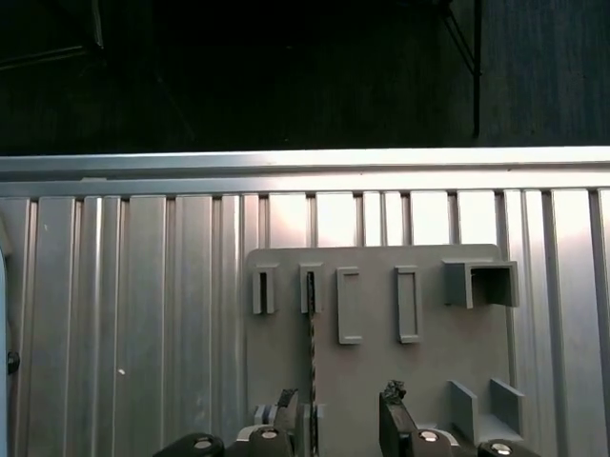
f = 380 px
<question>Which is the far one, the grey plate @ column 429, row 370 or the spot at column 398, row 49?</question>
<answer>spot at column 398, row 49</answer>
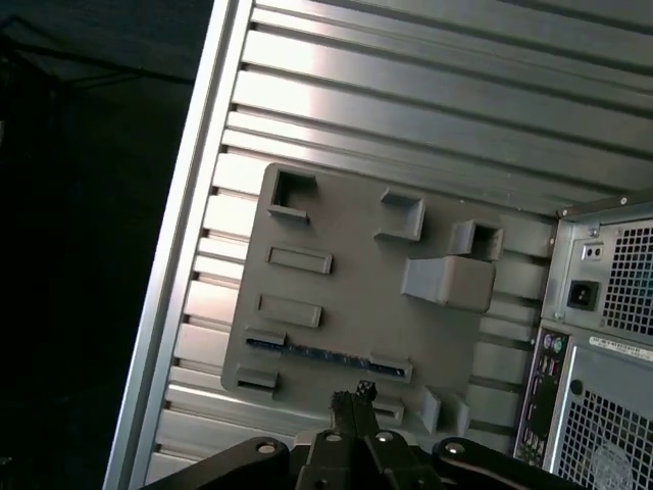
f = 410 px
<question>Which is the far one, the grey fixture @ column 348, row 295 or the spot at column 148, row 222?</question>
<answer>spot at column 148, row 222</answer>
